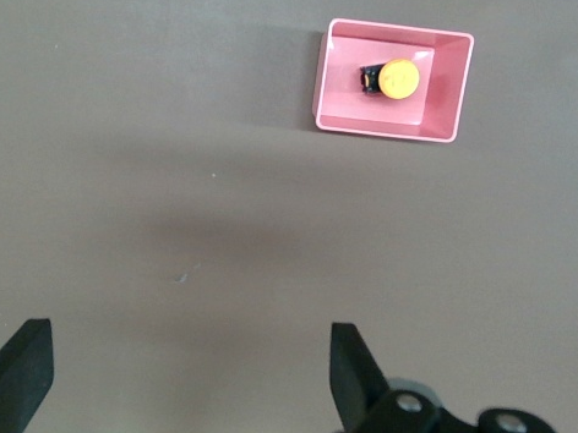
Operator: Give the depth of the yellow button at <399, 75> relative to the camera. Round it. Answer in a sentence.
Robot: From the lens, the yellow button at <399, 75> is about 46cm away.
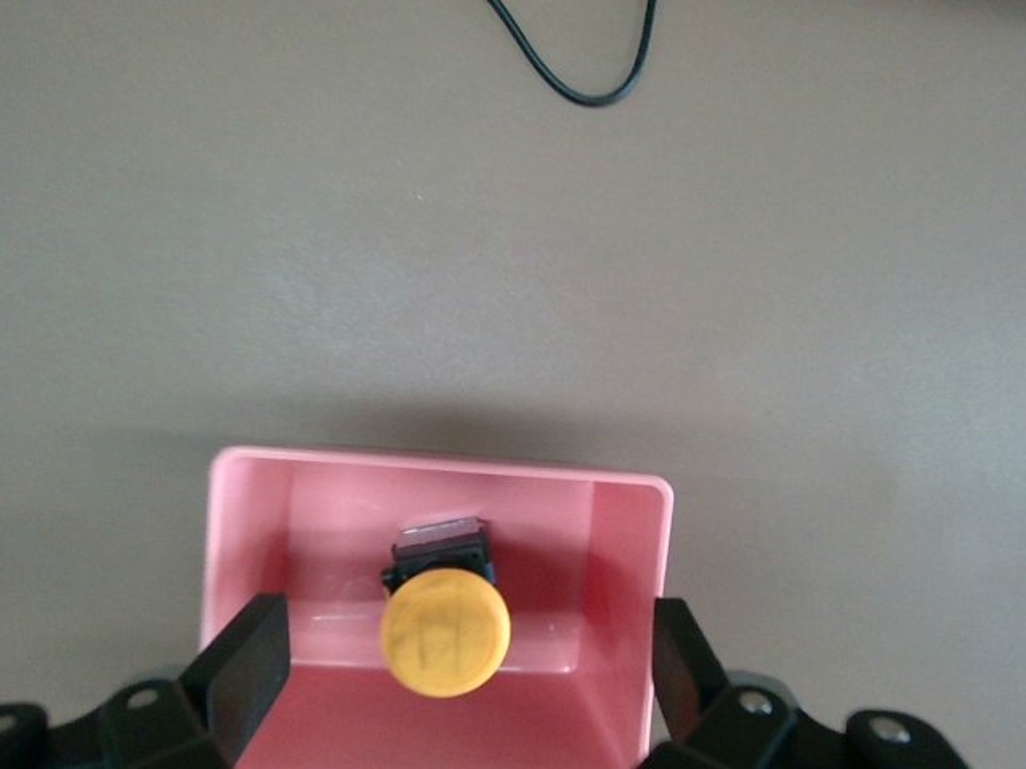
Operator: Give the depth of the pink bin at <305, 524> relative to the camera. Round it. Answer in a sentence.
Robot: From the lens, the pink bin at <305, 524> is about 25cm away.
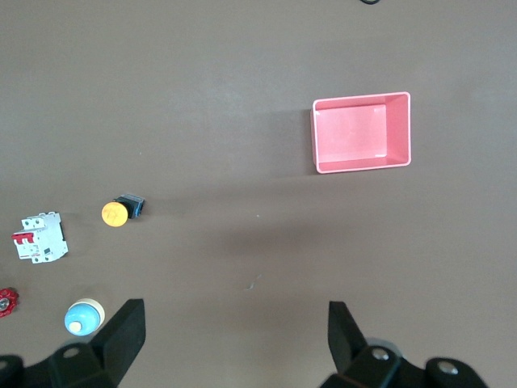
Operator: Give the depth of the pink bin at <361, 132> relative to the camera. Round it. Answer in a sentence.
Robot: From the lens, the pink bin at <361, 132> is about 53cm away.
